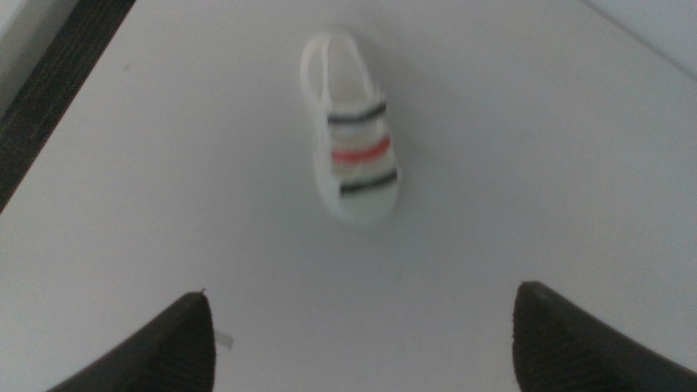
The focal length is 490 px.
the shoe how wide
A. 0.105 metres
B. 0.052 metres
C. 0.025 metres
Answer: B.
How far are the dark strip at x=54, y=75 and the shoe at x=351, y=130 from each other?
A. 0.198 metres
B. 0.130 metres
Answer: A.
What is the maximum extent of the shoe?
A. 0.074 metres
B. 0.138 metres
Answer: B.
